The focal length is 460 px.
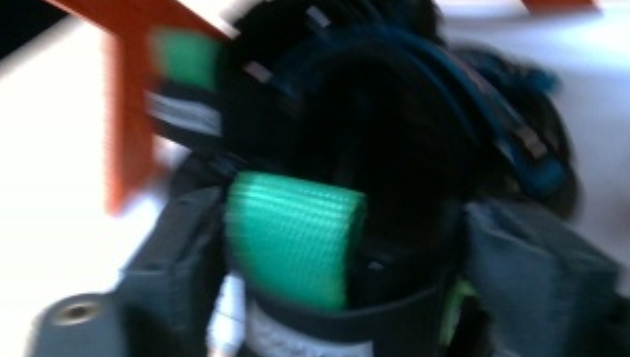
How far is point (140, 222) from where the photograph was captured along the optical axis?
0.228 metres

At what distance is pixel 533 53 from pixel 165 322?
0.256 meters

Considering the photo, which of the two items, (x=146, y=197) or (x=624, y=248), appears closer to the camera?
(x=624, y=248)

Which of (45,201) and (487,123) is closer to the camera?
(487,123)

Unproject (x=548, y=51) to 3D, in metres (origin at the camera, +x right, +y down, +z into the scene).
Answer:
(0.129, -0.070, 0.257)

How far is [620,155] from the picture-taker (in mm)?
193

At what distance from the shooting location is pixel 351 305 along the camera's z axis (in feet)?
0.271

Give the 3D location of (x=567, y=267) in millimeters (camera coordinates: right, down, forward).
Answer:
(36, 13, 66)

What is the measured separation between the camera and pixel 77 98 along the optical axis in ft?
1.208

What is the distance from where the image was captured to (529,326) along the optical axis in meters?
0.074

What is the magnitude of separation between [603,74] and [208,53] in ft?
0.656

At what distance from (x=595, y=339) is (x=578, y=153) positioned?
154mm

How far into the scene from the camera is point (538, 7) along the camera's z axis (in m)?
0.283

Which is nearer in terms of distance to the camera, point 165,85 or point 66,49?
point 165,85

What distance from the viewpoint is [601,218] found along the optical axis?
17.2cm

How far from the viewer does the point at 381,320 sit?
0.267ft

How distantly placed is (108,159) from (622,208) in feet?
0.739

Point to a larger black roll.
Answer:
(390, 100)
